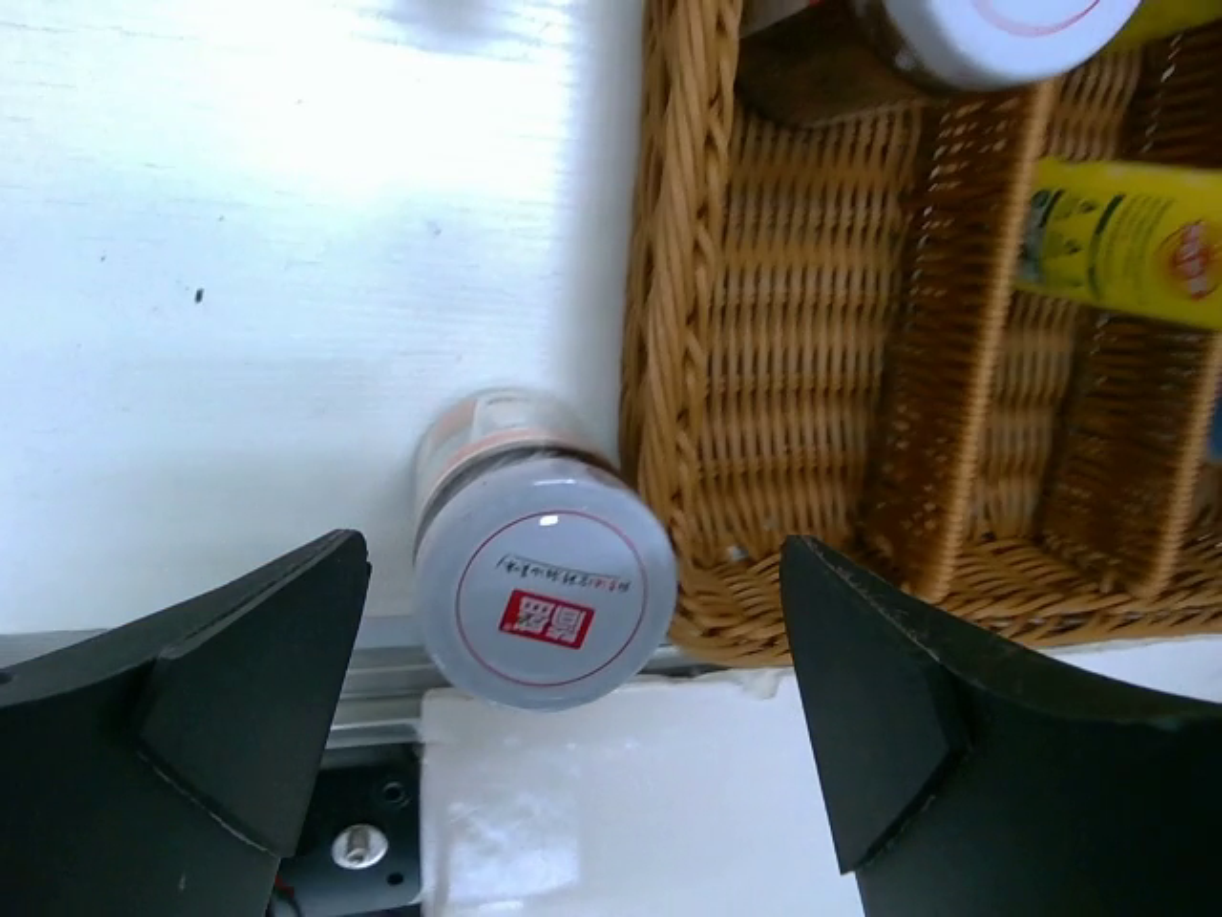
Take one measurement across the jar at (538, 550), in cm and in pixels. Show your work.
True size ≈ 5.8 cm
Edge pixels: (417, 550), (671, 550)
Size in pixels = 671 - 417 = 254 px
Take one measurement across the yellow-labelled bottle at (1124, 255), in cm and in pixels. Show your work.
True size ≈ 4.0 cm
Edge pixels: (1117, 310), (1138, 165)
Size in pixels = √((1138 - 1117)² + (310 - 165)²) = 147 px
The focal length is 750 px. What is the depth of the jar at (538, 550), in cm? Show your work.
Distance = focal length × true size / size in pixels = 750 × 5.8 / 254 = 17.1 cm
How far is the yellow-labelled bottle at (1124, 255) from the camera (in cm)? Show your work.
Distance = focal length × true size / size in pixels = 750 × 4.0 / 147 = 20.4 cm
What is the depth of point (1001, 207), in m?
0.211
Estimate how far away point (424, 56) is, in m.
0.214
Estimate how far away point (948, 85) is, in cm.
16.0
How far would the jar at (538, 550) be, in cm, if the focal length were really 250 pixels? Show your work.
Distance = focal length × true size / size in pixels = 250 × 5.8 / 254 = 5.7 cm
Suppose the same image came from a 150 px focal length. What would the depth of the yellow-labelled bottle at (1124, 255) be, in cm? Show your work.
Distance = focal length × true size / size in pixels = 150 × 4.0 / 147 = 4.1 cm
